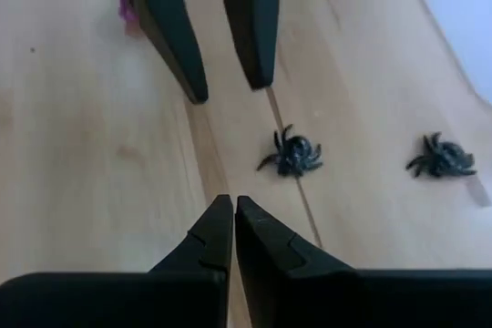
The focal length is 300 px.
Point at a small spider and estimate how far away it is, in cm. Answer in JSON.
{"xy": [296, 158], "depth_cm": 14.3}
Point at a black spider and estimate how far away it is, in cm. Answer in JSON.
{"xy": [445, 162], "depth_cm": 14.0}
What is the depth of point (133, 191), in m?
0.14
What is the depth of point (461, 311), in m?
0.04
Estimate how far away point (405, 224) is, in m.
0.13
